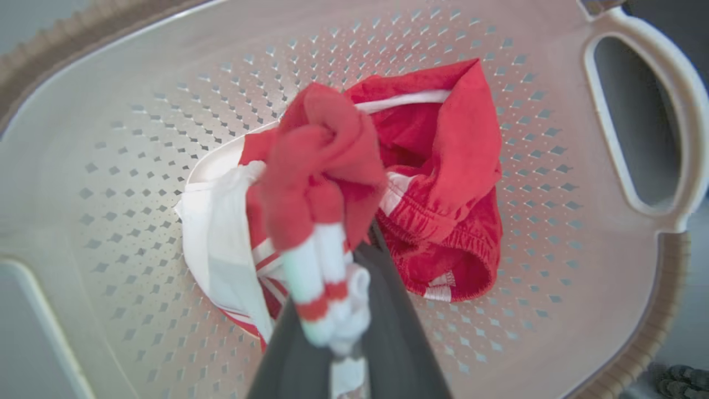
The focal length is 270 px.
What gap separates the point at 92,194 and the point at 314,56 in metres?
0.146

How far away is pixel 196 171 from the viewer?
0.214 meters

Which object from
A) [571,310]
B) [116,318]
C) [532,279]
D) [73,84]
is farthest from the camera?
[532,279]

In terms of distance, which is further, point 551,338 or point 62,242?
point 551,338

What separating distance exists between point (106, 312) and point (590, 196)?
0.274 meters

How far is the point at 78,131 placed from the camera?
4.56 inches

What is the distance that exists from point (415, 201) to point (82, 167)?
165mm

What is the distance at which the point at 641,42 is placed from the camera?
116mm

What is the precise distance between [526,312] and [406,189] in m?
0.117

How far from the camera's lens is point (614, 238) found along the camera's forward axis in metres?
0.152

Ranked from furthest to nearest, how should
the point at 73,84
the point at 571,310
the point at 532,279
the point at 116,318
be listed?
the point at 532,279, the point at 571,310, the point at 116,318, the point at 73,84

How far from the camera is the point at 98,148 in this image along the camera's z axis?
0.129 metres

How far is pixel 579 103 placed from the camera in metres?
0.150

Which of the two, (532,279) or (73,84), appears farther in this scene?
(532,279)

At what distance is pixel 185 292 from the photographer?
180 millimetres

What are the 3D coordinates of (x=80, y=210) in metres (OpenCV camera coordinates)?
(-0.133, 0.009, 0.125)

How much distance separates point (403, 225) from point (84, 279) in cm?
15.8

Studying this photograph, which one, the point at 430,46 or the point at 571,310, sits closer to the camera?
the point at 571,310

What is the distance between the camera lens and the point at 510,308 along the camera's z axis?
7.09 inches

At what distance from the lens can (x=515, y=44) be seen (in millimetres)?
163

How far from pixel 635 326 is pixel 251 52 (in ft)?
0.816

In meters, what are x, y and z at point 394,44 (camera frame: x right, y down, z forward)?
(0.027, -0.101, 0.185)

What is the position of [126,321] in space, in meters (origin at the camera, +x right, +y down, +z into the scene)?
(-0.119, 0.068, 0.135)
